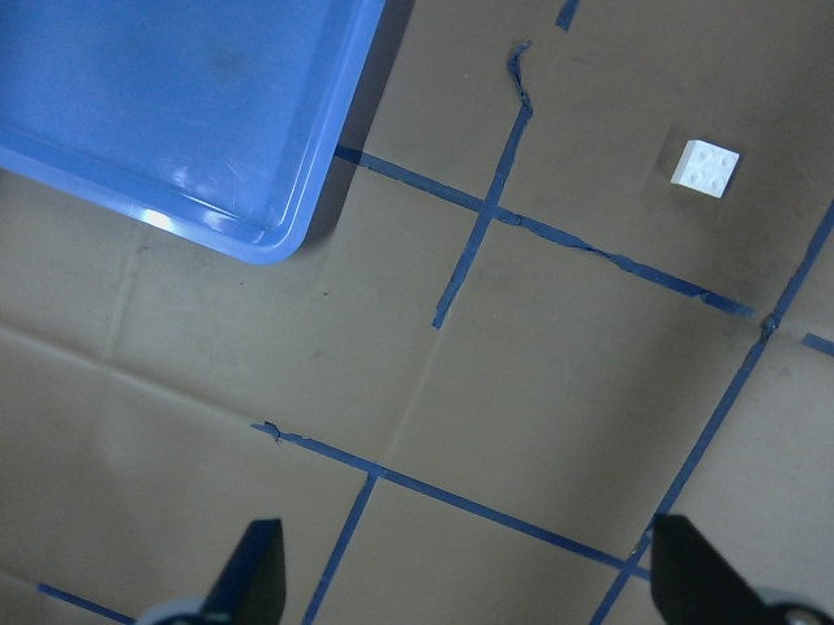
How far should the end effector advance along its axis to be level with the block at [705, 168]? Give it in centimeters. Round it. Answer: 28 centimeters
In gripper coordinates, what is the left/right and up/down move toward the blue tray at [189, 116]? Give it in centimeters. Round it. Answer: left 19 centimeters, then up 18 centimeters
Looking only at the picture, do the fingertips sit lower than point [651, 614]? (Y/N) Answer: N
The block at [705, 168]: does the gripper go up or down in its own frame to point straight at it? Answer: up
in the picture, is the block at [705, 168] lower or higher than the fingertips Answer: higher
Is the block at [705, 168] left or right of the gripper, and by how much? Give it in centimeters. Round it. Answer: right 19 centimeters
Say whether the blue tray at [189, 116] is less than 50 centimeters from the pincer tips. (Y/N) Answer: Y
